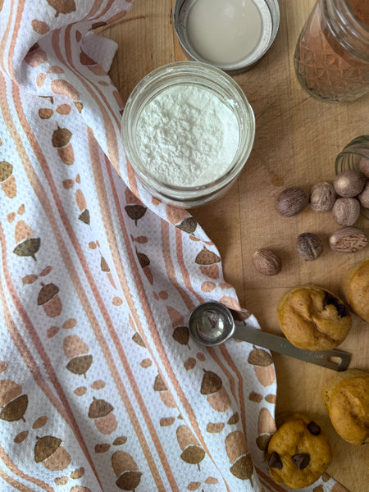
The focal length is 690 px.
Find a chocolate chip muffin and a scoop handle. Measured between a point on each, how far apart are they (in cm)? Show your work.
Chocolate chip muffin: at (298, 453), depth ≈ 46.1 cm
Scoop handle: at (291, 349), depth ≈ 47.0 cm
Difference across the image ≈ 6.8 cm
Depth difference = 47.0 - 46.1 = 0.9 cm
Distance = sqrt(difference across the image^2 + depth difference^2) = sqrt(6.8^2 + 0.9^2) = 6.9 cm
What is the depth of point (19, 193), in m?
0.463
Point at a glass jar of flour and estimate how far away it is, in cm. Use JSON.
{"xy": [187, 132], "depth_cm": 43.0}
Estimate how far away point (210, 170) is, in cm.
43.4
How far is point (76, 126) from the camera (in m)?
0.461
